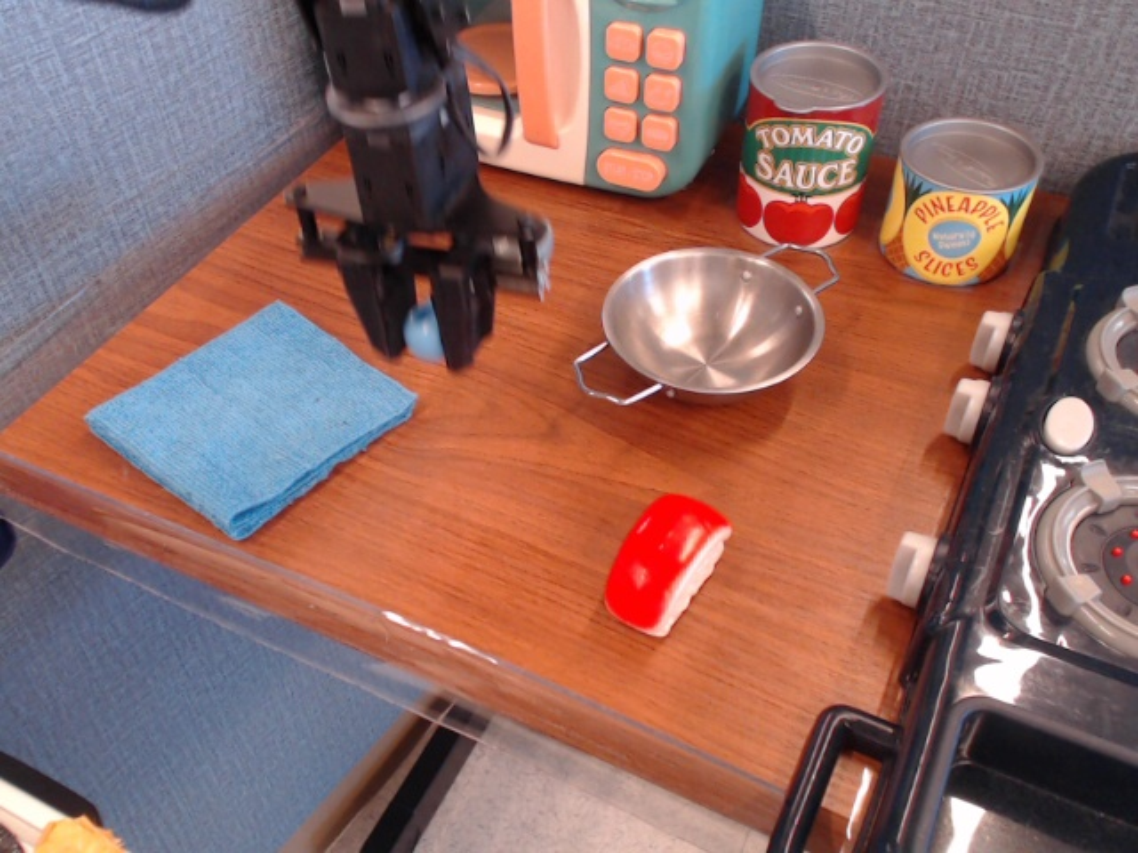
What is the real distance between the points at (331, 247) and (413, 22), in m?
0.103
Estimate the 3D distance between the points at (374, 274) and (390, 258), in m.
0.009
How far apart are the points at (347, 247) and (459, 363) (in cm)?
6.1
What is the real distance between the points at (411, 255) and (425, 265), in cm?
0.6
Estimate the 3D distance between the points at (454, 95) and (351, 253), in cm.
6.9
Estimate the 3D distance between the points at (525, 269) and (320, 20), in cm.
10.7
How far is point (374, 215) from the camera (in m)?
0.386
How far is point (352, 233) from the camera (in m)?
0.404
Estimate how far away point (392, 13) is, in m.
0.330
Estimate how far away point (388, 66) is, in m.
0.343
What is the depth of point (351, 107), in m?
0.352
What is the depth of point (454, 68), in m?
0.374
